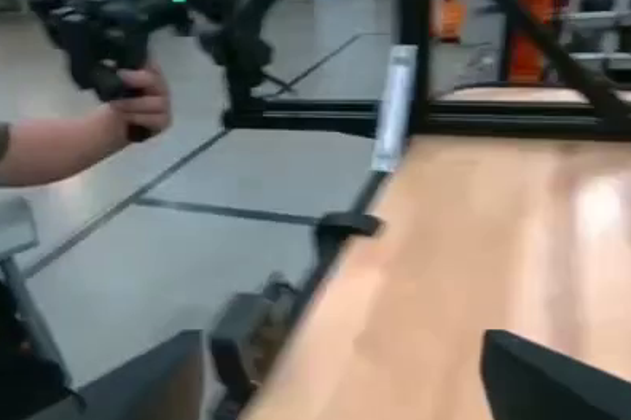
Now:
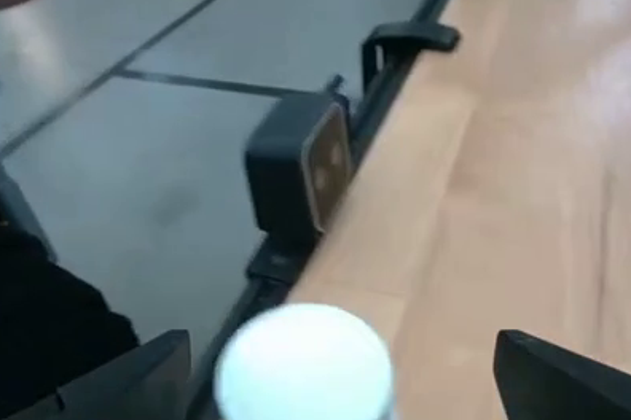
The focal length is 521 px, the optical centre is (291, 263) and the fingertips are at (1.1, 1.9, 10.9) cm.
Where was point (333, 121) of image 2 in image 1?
[266, 314]
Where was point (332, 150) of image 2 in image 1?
[266, 333]
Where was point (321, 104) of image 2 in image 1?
[257, 303]
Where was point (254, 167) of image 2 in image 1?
[214, 345]
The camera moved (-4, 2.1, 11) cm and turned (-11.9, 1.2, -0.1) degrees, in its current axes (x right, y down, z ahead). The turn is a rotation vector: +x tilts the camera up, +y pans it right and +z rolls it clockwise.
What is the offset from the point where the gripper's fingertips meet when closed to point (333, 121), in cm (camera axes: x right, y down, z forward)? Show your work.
In image 1: (266, 314)
Lens distortion: small
With the camera's turn undone = (266, 314) rotated by (11.9, -1.2, 0.1) degrees = (255, 205)
Shift in y = 205 − 121 = 84 px
Pixels from centre = 205 − 263 = -58 px
Depth = (focal length × move down − pixels from centre × move ahead) ÷ shift = (521 × 2.1 − (-58) × 11) ÷ 84 = (1094.1 − (-638)) ÷ 84 = 1732.1 ÷ 84 = 20.6 cm
Right of the camera = (x − centre x) × depth ÷ focal length = (333 − 291) × 20.6 ÷ 521 = 1.7 cm
Down from the camera = (y − centre y) × depth ÷ focal length = (121 − 263) × 20.6 ÷ 521 = -5.6 cm
From the fingertips = (right, down, depth) − fingertips = (1.7, -5.6, 20.6) − (1.1, 1.9, 10.9) = (0.6, -7.5, 9.7) cm
Between the fingers? no
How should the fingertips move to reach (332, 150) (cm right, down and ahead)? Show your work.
In image 1: (266, 333)
Lens distortion: small
With the camera's turn undone = (266, 333) rotated by (11.9, -1.2, 0.1) degrees = (255, 224)
Shift in x = 255 − 332 = -77 px
Pixels from centre = 255 − 291 = -36 px
Depth = (focal length × move right − pixels from centre × move ahead) ÷ shift = (521 × (-4) − (-36) × 11) ÷ (-77) = (-2084 − (-396)) ÷ (-77) = -1688 ÷ (-77) = 21.9 cm
Right of the camera = (x − centre x) × depth ÷ focal length = (332 − 291) × 21.9 ÷ 521 = 1.7 cm
Down from the camera = (y − centre y) × depth ÷ focal length = (150 − 263) × 21.9 ÷ 521 = -4.7 cm
From the fingertips = (right, down, depth) − fingertips = (1.7, -4.7, 21.9) − (1.1, 1.9, 10.9) = (0.6, -6.6, 11.0) cm
Between the fingers? no
